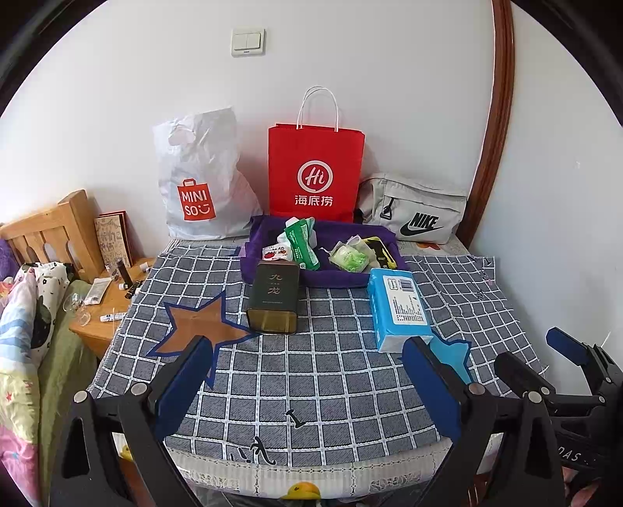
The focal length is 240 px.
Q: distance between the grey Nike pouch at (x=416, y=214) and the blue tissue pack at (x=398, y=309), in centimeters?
34.8
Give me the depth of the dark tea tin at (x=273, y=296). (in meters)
0.376
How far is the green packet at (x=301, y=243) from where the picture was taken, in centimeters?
51.0
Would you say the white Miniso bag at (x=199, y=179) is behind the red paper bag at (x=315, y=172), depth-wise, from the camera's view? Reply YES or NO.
NO.
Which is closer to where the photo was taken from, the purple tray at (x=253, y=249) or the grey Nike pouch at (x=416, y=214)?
purple tray
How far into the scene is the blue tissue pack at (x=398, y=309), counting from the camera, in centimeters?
37.8
